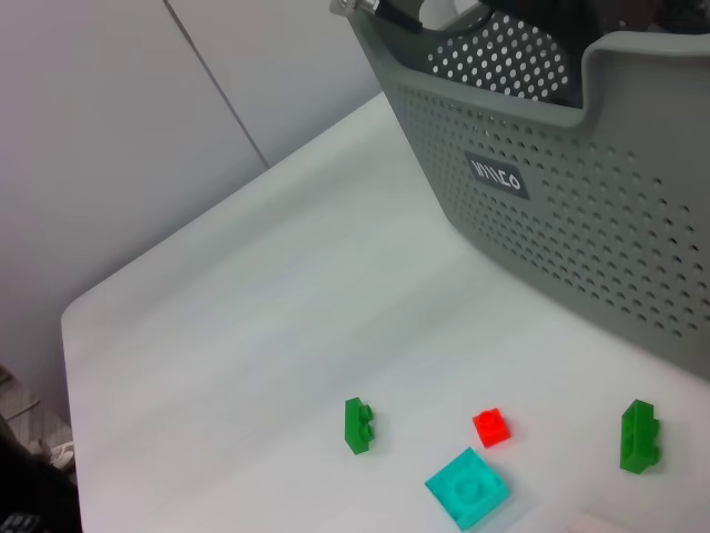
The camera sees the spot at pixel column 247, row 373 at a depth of 53.2 centimeters.
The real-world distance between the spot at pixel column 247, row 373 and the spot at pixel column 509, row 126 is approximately 29.9 centimeters.
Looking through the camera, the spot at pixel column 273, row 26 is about 78.1 centimeters away.
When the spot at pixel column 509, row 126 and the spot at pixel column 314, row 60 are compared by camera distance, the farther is the spot at pixel column 314, row 60.
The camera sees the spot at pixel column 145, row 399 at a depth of 57.3 centimeters.
